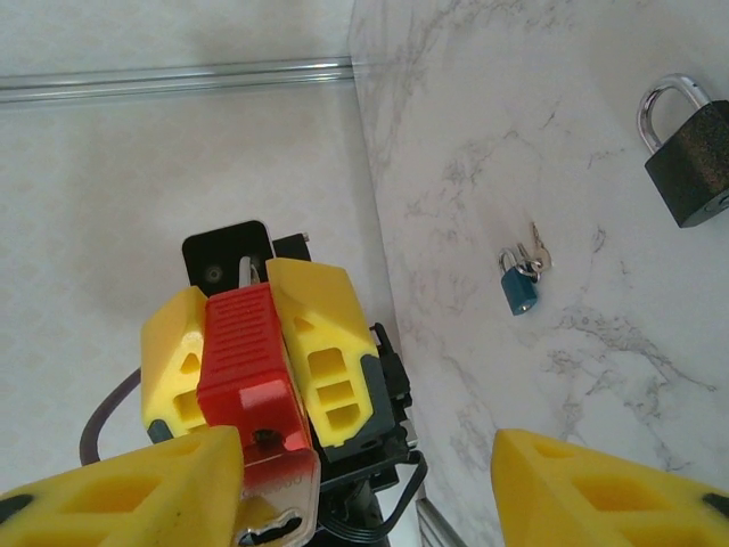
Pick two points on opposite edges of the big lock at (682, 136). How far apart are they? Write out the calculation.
Real size: about 5.4 cm
Opposite edges: (682, 74), (682, 227)
Size in the image = 227 - 74 = 153 px
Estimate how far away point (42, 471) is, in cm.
62.2
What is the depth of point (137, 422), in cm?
65.1
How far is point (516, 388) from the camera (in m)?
0.32
